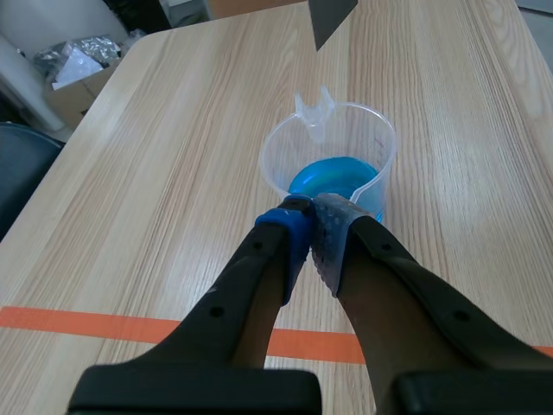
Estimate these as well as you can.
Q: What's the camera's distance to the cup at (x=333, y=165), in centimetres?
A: 29.1 centimetres
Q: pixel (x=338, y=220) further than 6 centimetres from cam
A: yes
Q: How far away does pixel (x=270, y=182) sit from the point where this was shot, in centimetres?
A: 23.6 centimetres
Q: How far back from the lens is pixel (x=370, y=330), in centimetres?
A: 9.7 centimetres
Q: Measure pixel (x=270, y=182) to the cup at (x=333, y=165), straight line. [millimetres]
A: 78 millimetres
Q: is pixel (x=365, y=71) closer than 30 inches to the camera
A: yes
